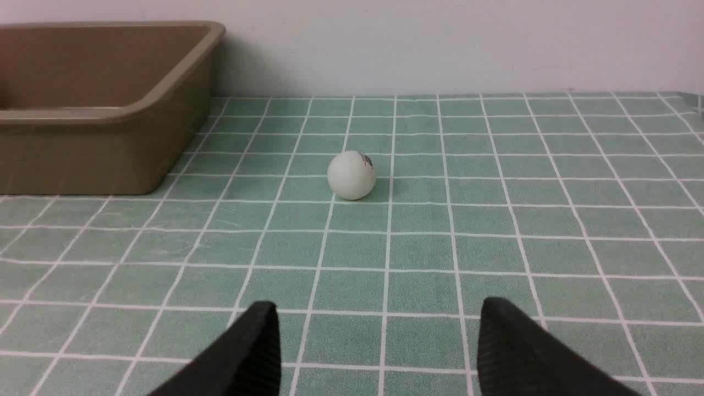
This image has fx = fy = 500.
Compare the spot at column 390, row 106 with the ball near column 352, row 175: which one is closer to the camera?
the ball near column 352, row 175
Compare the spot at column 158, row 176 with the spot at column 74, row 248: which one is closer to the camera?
the spot at column 74, row 248
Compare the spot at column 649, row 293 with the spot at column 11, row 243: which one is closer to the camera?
the spot at column 649, row 293
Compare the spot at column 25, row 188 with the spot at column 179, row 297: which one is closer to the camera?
the spot at column 179, row 297
